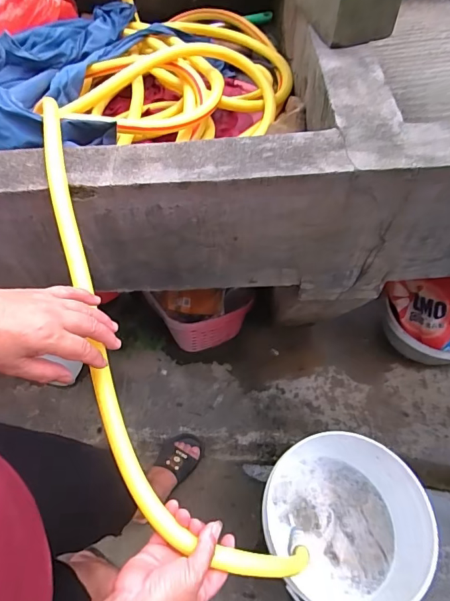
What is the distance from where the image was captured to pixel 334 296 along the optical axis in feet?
2.441

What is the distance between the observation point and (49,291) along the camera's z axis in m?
0.400

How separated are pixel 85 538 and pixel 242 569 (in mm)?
289

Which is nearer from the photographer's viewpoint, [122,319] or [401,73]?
[401,73]

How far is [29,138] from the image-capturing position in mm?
557

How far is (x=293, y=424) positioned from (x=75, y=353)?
0.883 m

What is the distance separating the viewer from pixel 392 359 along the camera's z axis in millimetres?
1235

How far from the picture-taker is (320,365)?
1224 mm

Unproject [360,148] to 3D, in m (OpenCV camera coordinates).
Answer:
(0.163, -0.184, 0.502)

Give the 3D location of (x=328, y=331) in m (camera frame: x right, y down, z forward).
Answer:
(0.309, 0.091, 1.275)

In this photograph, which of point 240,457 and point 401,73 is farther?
point 240,457

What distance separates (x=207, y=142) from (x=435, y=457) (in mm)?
1006

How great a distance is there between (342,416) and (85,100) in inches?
38.83

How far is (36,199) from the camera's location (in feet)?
1.617

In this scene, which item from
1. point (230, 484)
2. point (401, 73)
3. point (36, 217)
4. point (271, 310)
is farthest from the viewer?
point (271, 310)

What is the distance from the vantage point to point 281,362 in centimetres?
123.0

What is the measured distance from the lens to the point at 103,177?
490 mm

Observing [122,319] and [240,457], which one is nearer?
[240,457]

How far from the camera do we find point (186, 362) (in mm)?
1244

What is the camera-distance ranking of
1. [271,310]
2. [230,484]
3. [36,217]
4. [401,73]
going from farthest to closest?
[271,310]
[230,484]
[401,73]
[36,217]

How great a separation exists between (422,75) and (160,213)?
0.495m

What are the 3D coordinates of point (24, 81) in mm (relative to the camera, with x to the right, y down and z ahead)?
(-378, -412, 736)

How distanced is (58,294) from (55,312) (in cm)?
3.2
